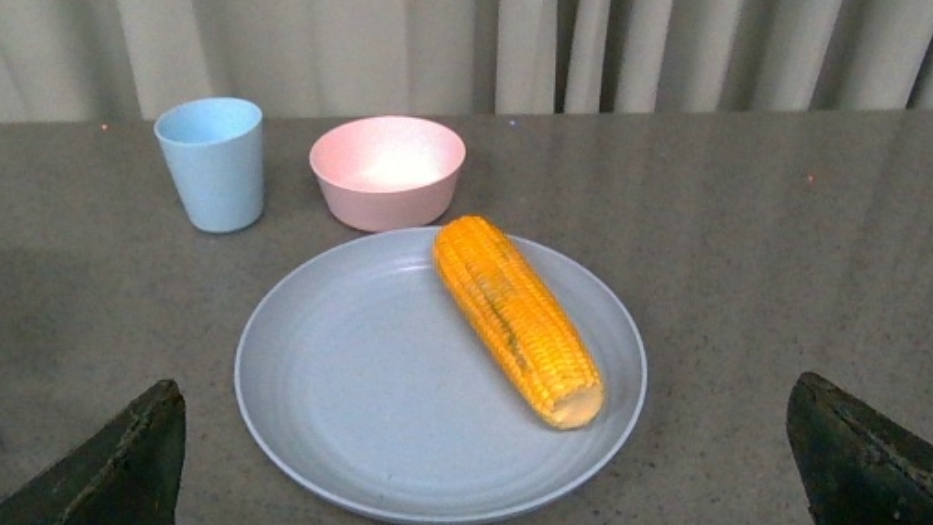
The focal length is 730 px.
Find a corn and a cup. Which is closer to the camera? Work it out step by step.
Corn: at (503, 296), depth ≈ 41.0 cm
Cup: at (200, 127), depth ≈ 55.6 cm
Compare the depths: 41.0 < 55.6
Answer: corn
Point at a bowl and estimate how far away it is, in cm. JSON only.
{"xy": [389, 169], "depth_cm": 60.9}
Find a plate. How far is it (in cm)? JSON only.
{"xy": [373, 393], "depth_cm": 41.0}
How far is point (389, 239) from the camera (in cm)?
49.5
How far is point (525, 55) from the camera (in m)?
0.686
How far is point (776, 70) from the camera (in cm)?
72.1
